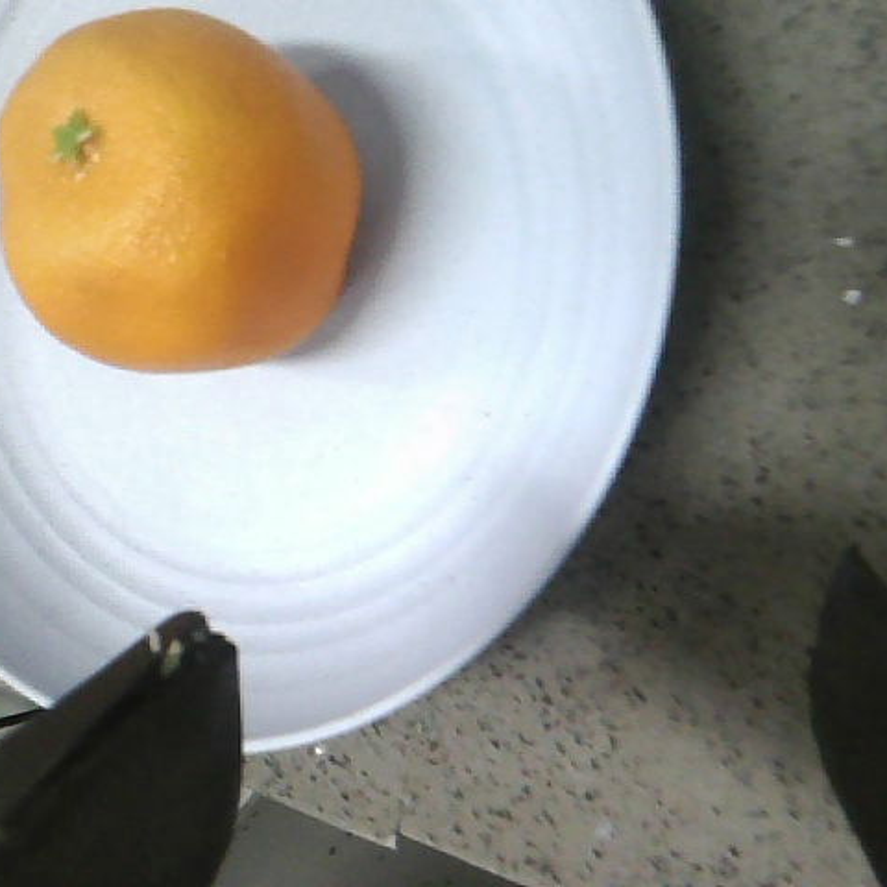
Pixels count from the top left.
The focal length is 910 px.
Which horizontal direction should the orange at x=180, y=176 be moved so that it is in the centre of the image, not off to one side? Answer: Right.
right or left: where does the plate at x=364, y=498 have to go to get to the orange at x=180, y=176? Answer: Left.
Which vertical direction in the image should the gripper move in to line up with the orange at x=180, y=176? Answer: Up.
